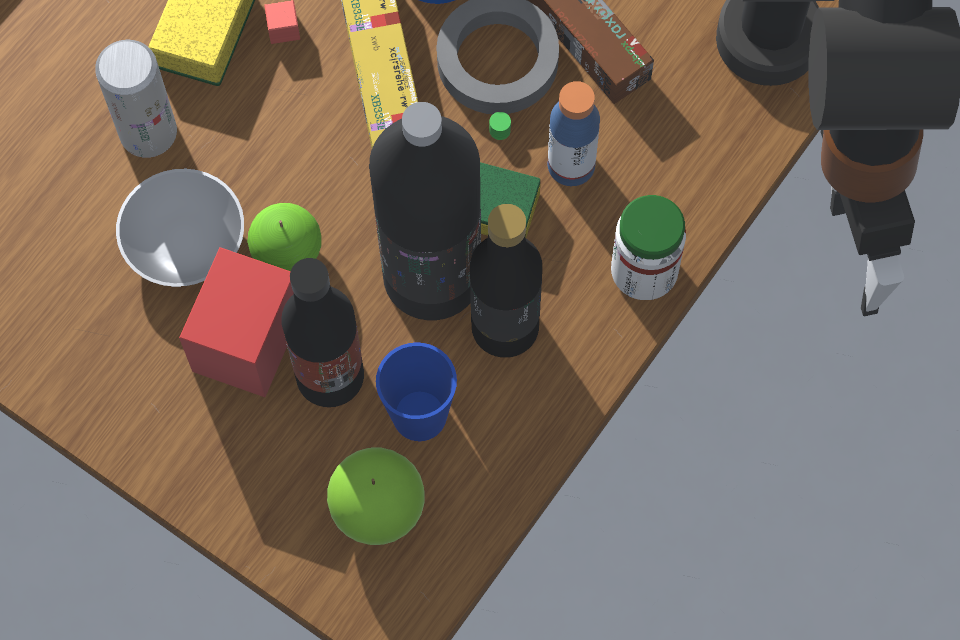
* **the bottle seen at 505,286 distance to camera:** 1.7m
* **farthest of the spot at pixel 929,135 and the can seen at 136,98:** the spot at pixel 929,135
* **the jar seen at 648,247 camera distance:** 1.8m
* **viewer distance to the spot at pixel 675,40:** 2.0m
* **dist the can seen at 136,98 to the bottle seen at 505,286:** 0.4m
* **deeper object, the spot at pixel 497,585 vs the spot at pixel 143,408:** the spot at pixel 497,585
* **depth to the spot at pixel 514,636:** 2.7m
